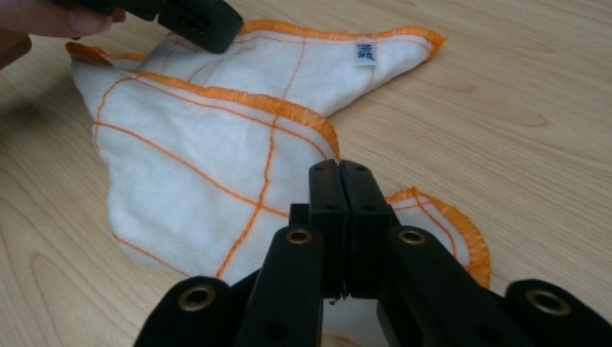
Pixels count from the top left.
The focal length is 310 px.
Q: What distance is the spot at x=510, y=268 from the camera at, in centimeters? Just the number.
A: 13.2
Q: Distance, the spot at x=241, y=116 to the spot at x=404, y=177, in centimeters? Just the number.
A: 8.8
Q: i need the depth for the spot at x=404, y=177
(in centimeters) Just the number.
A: 15.9
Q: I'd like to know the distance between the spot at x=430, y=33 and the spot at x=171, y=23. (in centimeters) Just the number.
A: 15.5
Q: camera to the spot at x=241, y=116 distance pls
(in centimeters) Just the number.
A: 15.8
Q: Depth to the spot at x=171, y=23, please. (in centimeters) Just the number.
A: 17.4
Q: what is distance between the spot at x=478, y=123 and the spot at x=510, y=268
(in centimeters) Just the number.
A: 8.0
